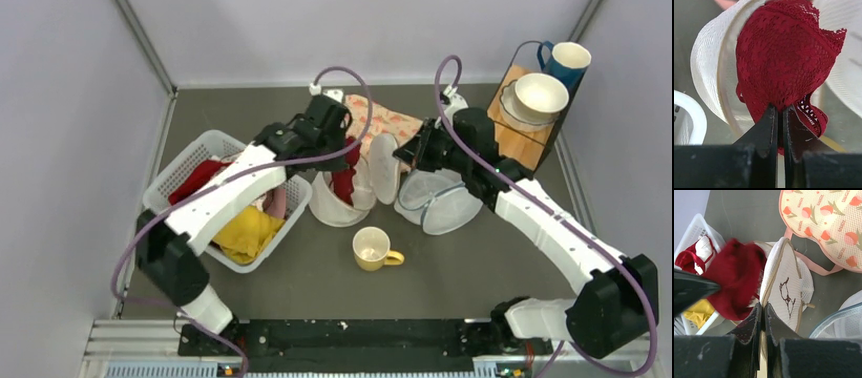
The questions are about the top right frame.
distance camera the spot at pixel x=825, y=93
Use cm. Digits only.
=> 36.3
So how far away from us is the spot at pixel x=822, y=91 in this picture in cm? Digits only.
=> 36.2
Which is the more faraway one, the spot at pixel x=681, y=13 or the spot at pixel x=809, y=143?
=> spot at pixel x=681, y=13
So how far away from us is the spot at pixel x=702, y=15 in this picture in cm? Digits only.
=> 30.9
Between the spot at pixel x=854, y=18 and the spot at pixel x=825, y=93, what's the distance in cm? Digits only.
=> 19.7
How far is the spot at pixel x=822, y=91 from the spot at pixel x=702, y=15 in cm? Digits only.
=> 22.5
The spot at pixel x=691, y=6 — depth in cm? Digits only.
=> 30.5
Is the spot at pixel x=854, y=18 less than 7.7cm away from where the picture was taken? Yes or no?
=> No.
